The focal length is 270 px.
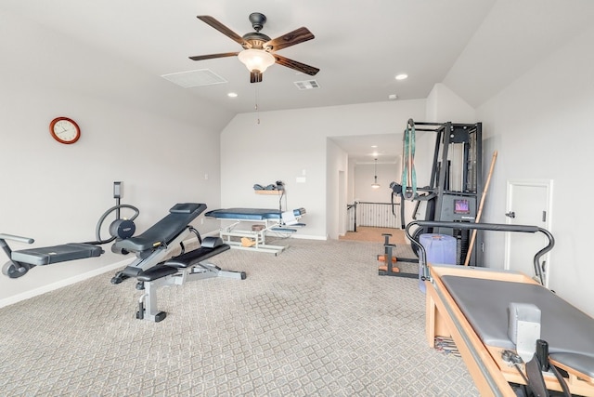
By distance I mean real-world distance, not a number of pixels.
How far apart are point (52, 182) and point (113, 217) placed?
85 cm

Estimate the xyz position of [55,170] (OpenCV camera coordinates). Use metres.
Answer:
(-2.84, -0.33, 3.12)

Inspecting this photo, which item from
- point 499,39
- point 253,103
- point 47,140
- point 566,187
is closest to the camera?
point 566,187

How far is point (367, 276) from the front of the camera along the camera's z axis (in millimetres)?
3500

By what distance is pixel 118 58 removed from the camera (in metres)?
3.27

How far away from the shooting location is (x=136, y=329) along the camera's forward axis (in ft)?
7.44

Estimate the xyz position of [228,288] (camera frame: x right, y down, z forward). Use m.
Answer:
(-0.80, 1.06, 3.12)

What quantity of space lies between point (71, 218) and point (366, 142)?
5.52 metres

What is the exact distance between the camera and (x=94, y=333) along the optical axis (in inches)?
87.4

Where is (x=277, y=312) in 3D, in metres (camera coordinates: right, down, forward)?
(-0.19, 1.10, 2.56)

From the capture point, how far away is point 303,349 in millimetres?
2016

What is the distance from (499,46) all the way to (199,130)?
16.5 feet

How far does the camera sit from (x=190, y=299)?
2.82 m

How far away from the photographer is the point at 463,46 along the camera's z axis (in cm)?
301

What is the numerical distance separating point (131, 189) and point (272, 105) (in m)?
3.00

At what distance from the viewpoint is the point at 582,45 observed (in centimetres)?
198

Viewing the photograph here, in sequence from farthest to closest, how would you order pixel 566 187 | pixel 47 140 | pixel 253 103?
pixel 253 103
pixel 47 140
pixel 566 187

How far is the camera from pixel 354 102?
205 inches

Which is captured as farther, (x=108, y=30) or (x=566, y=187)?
(x=108, y=30)

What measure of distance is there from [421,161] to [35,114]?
582 cm

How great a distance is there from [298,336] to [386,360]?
0.69 m

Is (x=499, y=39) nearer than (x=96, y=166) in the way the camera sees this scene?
Yes
